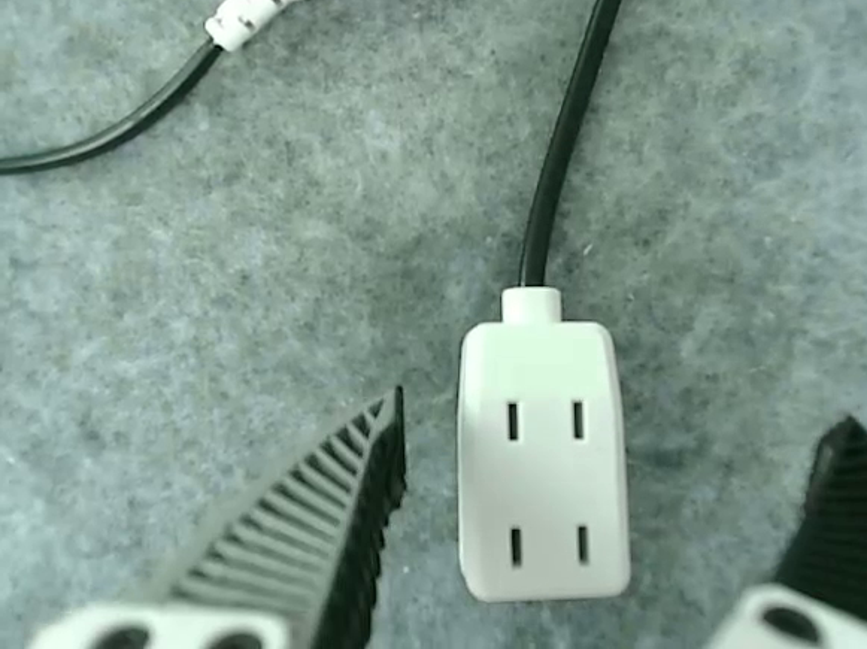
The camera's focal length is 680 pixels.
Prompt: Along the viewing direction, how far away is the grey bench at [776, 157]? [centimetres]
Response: About 12.9 centimetres.

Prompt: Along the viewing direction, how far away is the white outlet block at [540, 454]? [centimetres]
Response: About 11.0 centimetres.

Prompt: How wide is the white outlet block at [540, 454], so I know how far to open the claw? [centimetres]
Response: Roughly 2.7 centimetres.

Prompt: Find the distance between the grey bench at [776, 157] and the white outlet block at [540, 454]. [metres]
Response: Straight line: 0.072 metres.

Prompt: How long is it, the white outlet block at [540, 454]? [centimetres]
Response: Roughly 5.0 centimetres.

